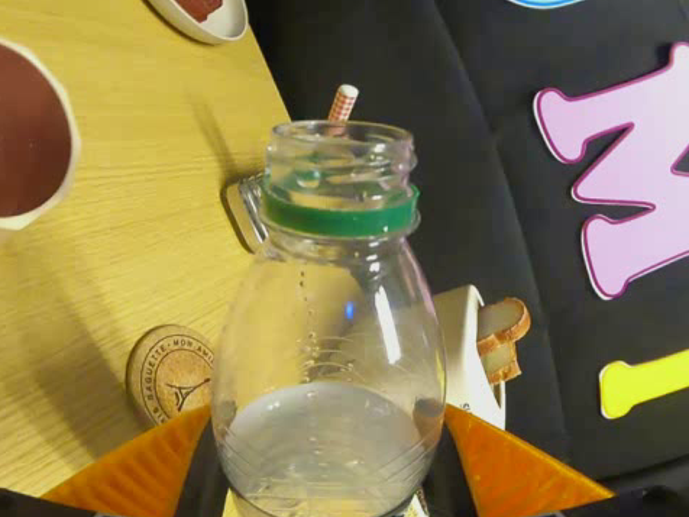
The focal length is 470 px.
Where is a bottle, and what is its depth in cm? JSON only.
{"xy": [330, 355], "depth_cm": 9.3}
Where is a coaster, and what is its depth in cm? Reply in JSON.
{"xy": [168, 372], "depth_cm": 27.3}
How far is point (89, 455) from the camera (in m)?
0.200
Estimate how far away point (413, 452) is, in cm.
9.7
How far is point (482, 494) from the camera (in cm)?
8.4
